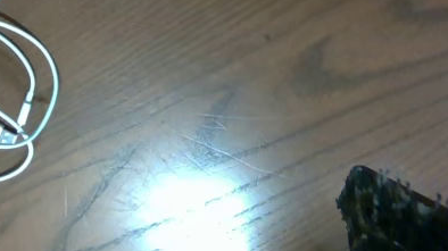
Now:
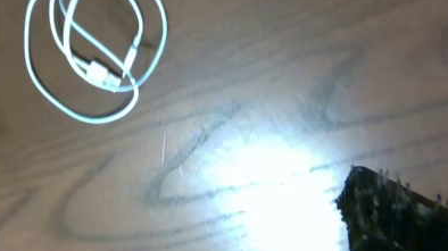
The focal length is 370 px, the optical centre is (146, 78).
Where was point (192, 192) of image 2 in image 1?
[99, 241]
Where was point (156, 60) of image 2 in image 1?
[48, 114]
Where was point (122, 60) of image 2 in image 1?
[14, 117]
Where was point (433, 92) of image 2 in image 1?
[294, 121]
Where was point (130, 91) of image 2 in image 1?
[24, 146]
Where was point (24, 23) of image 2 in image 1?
out of view
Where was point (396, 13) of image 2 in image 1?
[256, 56]
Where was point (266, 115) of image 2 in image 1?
[159, 156]
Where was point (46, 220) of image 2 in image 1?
out of view
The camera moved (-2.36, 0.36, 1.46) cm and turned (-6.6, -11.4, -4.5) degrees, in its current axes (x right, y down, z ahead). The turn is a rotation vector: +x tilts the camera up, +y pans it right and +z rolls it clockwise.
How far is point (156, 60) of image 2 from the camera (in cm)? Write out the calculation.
In image 1: (48, 114)
Lens distortion: small
With the camera's turn undone = (48, 114) rotated by (6.6, 11.4, 4.5) degrees = (123, 66)
Parallax in x = 123 - 156 = -33 px
Pixels from centre = 123 - 146 = -23 px
Depth = (focal length · move right - pixels from centre · move ahead) / parallax = (370 · (-2.36) - (-23) · 1.46) / (-33) = (-873.2 - (-33.58)) / (-33) = -839.62 / (-33) = 25.4 cm
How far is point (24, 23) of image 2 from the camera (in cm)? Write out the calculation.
In image 1: out of view, so can't triangulate
Estimated depth ≈ 29.6 cm
